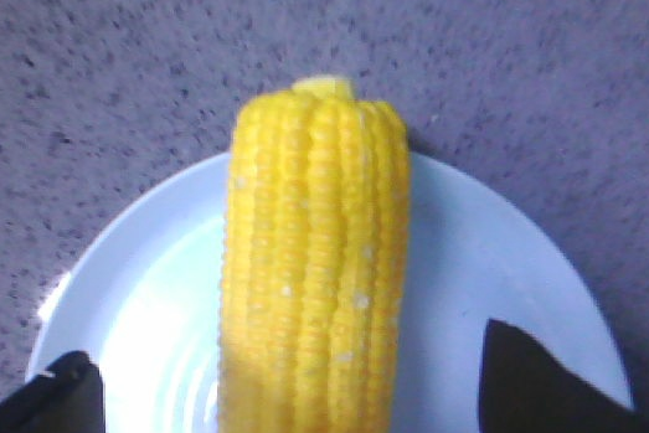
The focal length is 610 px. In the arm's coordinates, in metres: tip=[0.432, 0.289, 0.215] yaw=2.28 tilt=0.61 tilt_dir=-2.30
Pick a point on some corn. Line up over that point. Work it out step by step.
Corn: at (319, 163)
Where the gripper would land: (315, 387)
Offset right in the image ≈ 0.004 m
Offset up in the image ≈ 0.056 m
Image right, in the arm's axes = (cos(yaw), sin(yaw)) = (cos(2.28), sin(2.28)) = (-0.651, 0.759)
Image up, in the arm's axes = (-sin(yaw), cos(yaw)) = (-0.759, -0.651)
Move = offset right × image right + offset up × image up = 0.004 × (-0.651, 0.759) + 0.056 × (-0.759, -0.651) = (-0.045, -0.033) m
Goal = tip + move = (0.432, 0.289) + (-0.045, -0.033) = (0.387, 0.256) m
Length of the move = √((-0.045)² + (-0.033)²) = 0.056 m
Lined up to begin with (within 0.02 m)? 0.056 ≥ 0.02, so no
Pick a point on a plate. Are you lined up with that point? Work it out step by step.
Plate: at (137, 305)
Where the gripper would land: (315, 387)
Offset right in the image ≈ -0.063 m
Offset up in the image ≈ 0.028 m
Image right, in the arm's axes = (cos(yaw), sin(yaw)) = (cos(2.28), sin(2.28)) = (-0.651, 0.759)
Image up, in the arm's axes = (-sin(yaw), cos(yaw)) = (-0.759, -0.651)
Move = offset right × image right + offset up × image up = -0.063 × (-0.651, 0.759) + 0.028 × (-0.759, -0.651) = (0.020, -0.066) m
Goal = tip + move = (0.432, 0.289) + (0.020, -0.066) = (0.452, 0.223) m
Length of the move = √(0.020² + (-0.066)²) = 0.069 m
Lined up (within 0.02 m)? 0.069 ≥ 0.02, so no
